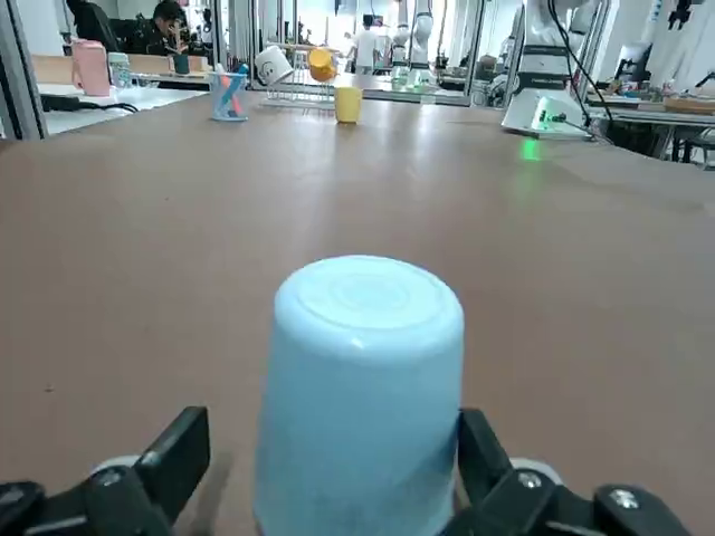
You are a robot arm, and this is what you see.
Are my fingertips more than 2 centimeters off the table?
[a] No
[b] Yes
[b] Yes
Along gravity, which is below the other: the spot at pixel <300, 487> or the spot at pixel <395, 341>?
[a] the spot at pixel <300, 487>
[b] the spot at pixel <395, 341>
[a] the spot at pixel <300, 487>
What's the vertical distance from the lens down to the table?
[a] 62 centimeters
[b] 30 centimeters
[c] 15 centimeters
[c] 15 centimeters
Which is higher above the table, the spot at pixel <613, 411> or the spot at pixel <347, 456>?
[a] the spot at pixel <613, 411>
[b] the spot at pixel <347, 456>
[b] the spot at pixel <347, 456>
